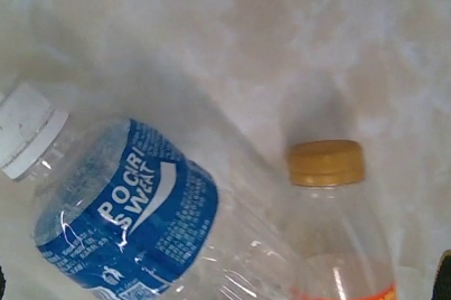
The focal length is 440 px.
**When the blue-labelled bottle at (131, 222) is spotted before the orange-labelled bottle at (347, 282) during a straight side-to-side glance across the photo, toward which side, left or right, is the glance moving?**
right

**Which way must the camera pan, right or left, for the orange-labelled bottle at (347, 282) to arrive at the middle of the frame?**
right

